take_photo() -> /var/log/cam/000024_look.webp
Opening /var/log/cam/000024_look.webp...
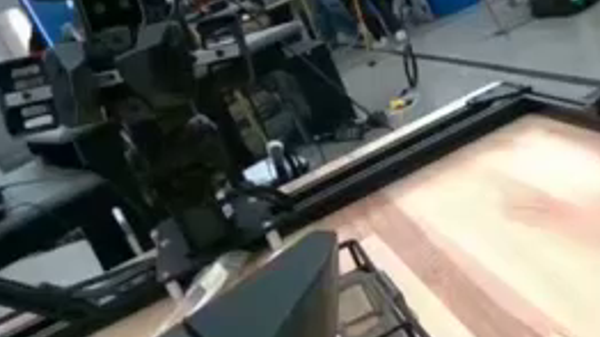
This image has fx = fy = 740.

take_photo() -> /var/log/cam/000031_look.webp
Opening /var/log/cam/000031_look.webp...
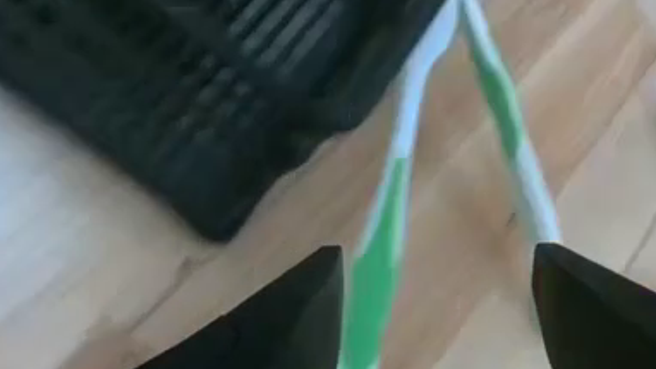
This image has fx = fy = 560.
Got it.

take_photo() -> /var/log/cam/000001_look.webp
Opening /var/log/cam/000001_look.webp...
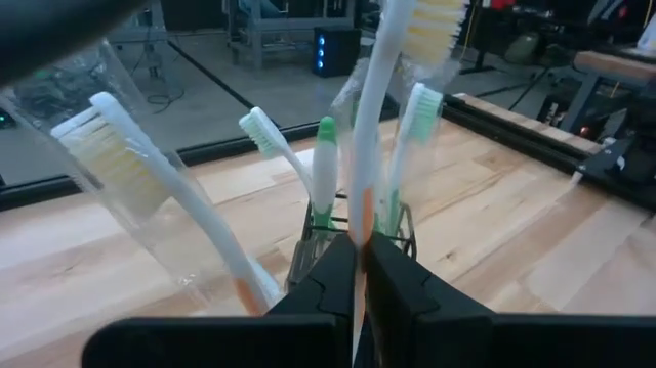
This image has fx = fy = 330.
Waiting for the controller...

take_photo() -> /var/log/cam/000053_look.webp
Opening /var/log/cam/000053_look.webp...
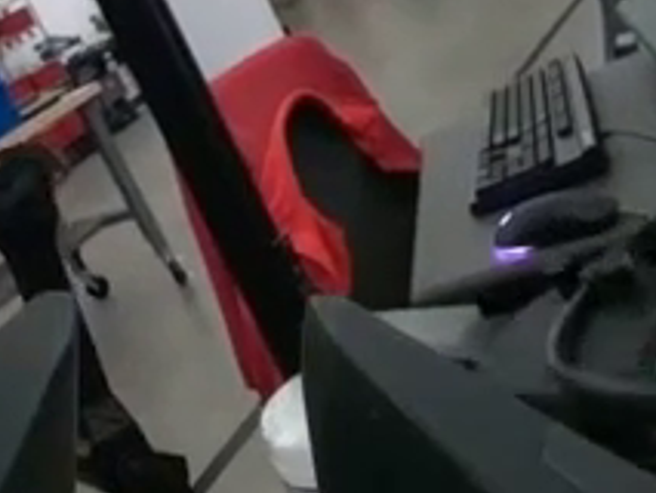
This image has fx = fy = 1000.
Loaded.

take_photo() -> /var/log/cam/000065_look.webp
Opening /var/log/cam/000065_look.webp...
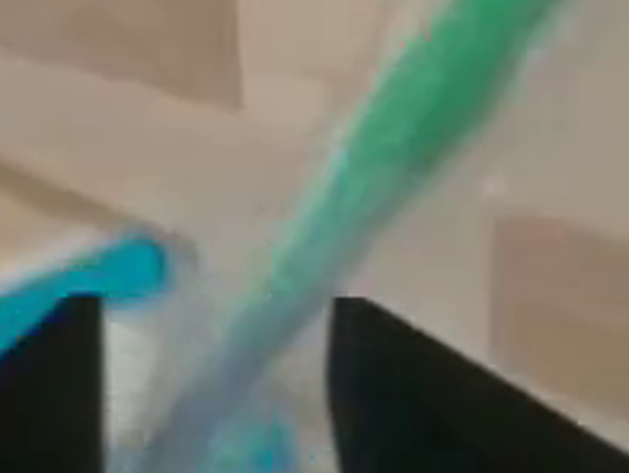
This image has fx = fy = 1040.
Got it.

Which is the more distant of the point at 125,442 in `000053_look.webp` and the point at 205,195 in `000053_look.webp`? My answer is the point at 125,442 in `000053_look.webp`.
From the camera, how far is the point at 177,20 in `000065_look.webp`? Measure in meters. Approximately 0.276 m.
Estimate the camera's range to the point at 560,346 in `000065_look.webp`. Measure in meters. Its depth is about 0.222 m.
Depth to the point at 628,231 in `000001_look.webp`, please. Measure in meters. Roughly 0.415 m.
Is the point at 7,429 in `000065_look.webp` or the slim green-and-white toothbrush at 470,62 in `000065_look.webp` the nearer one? Going with the point at 7,429 in `000065_look.webp`.
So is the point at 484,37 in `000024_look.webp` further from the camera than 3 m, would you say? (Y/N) Y
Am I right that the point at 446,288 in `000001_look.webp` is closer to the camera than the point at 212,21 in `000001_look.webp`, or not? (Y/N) Y
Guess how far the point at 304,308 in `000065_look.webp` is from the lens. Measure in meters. It's roughly 0.277 m from the lens.
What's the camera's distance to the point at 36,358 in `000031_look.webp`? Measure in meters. 0.149 m, roughly.
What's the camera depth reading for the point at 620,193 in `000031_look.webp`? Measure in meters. It's 0.230 m away.
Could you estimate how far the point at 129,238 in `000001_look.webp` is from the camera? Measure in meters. Depth: 0.333 m.
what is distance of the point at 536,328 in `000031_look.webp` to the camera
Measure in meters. Around 0.201 m.
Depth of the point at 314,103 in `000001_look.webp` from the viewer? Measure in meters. About 3.002 m from the camera.
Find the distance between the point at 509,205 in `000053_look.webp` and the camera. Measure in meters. It's about 1.200 m away.
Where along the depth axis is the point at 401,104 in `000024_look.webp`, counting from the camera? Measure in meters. Roughly 4.344 m from the viewpoint.
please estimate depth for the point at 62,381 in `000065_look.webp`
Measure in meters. The camera is 0.082 m from the point at 62,381 in `000065_look.webp`.
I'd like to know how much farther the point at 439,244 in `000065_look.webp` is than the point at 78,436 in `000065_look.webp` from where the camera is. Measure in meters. It's 0.153 m farther away.
